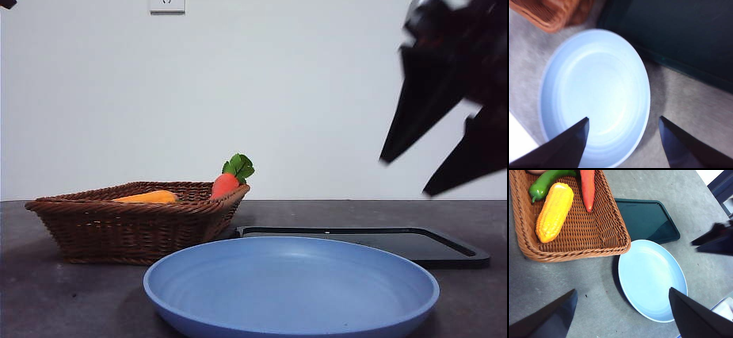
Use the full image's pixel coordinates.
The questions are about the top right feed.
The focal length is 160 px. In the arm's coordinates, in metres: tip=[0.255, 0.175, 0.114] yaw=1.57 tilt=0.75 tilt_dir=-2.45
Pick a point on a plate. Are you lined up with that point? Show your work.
Plate: at (594, 95)
Going straight down, the gripper lands at: (659, 118)
Error right in the picture: about -0.100 m
Error up in the picture: about 0.033 m
Picture right, in the arm's axes = (cos(yaw), sin(yaw)) = (cos(1.57), sin(1.57)) = (0.001, 1.000)
Picture up, in the arm's axes = (-sin(yaw), cos(yaw)) = (-1.000, 0.001)
Move = error right * picture right + error up * picture up = -0.100 * (0.001, 1.000) + 0.033 * (-1.000, 0.001) = (-0.033, -0.100) m
New position = tip + move = (0.255, 0.175) + (-0.033, -0.100) = (0.222, 0.075) m
Length of the move = sqrt((-0.033)^2 + (-0.100)^2) = 0.105 m
Lined up (within 0.02 m)? 0.105 >= 0.02, so no
